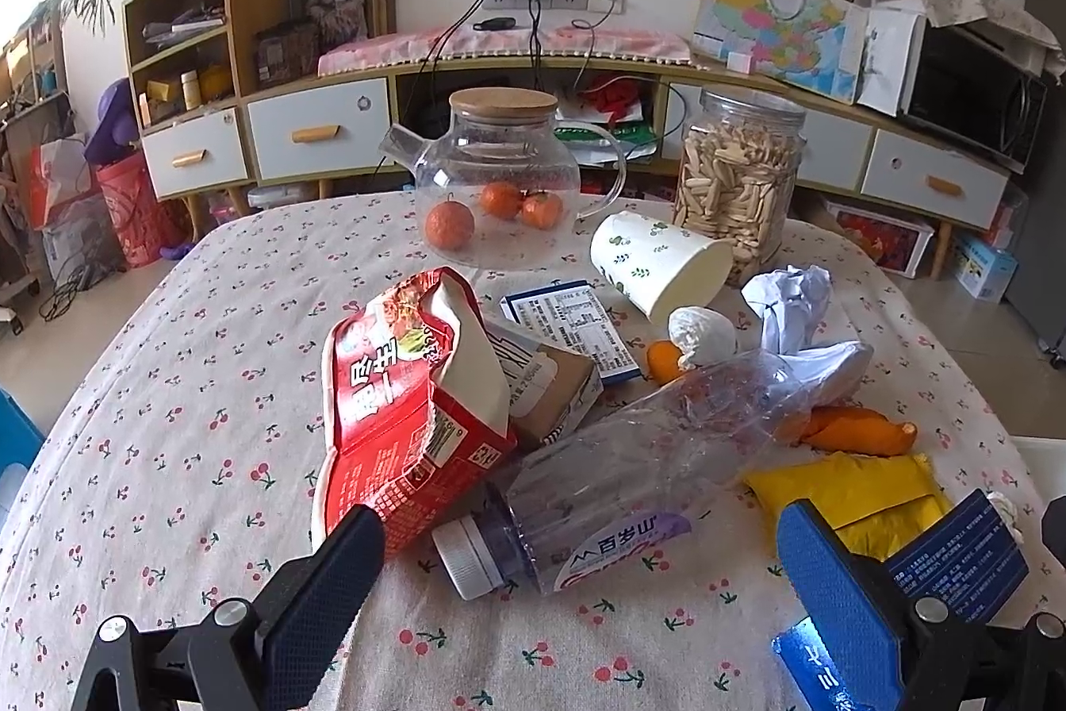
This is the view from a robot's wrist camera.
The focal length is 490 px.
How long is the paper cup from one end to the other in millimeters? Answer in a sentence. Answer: A ruler laid along the paper cup would read about 96 mm.
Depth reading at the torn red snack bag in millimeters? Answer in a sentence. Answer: Measured from the camera, the torn red snack bag is 167 mm away.
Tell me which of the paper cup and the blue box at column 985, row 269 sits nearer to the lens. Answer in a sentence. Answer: Between the blue box at column 985, row 269 and the paper cup, the nearer to the camera turns out to be the paper cup.
